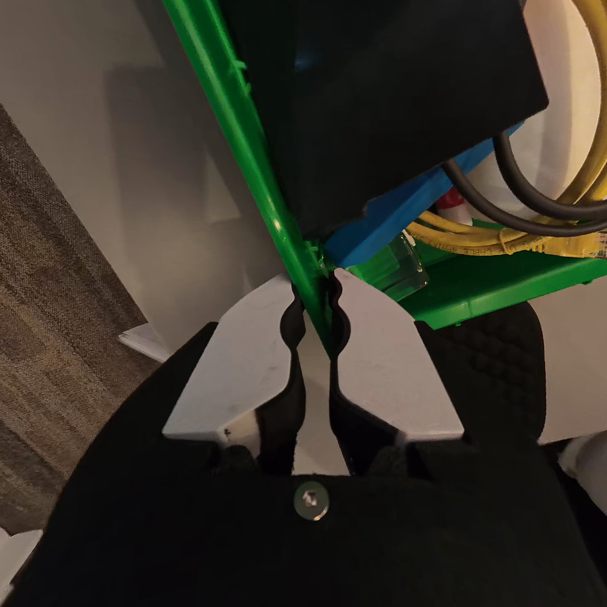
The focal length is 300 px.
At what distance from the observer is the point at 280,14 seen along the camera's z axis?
0.283ft

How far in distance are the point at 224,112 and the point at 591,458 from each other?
0.642m

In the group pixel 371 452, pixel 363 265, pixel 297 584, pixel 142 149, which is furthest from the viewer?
pixel 142 149

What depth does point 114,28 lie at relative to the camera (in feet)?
0.512

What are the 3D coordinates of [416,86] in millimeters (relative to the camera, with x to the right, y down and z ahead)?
(31, -59, 78)

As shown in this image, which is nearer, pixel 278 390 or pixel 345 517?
pixel 345 517

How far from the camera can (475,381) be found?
0.074 metres

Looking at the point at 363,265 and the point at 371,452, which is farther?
the point at 363,265

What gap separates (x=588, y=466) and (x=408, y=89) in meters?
0.623

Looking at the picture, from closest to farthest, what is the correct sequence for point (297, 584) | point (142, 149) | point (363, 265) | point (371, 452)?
point (297, 584)
point (371, 452)
point (363, 265)
point (142, 149)

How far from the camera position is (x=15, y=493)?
5.201 ft

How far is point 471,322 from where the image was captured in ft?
0.696

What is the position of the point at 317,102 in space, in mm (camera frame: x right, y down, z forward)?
(5, -62, 89)

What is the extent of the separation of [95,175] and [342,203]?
17.4cm

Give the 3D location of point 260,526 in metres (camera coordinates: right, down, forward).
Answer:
(-0.006, 0.034, 0.048)

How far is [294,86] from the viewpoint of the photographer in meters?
0.091

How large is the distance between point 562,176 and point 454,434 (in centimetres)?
11.8

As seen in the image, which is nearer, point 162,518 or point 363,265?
point 162,518

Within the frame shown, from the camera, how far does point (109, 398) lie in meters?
1.272

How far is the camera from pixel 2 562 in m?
1.649

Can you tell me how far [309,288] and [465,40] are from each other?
8.4 cm

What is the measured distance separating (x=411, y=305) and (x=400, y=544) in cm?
14.3

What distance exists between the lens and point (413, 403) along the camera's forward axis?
2.73 inches
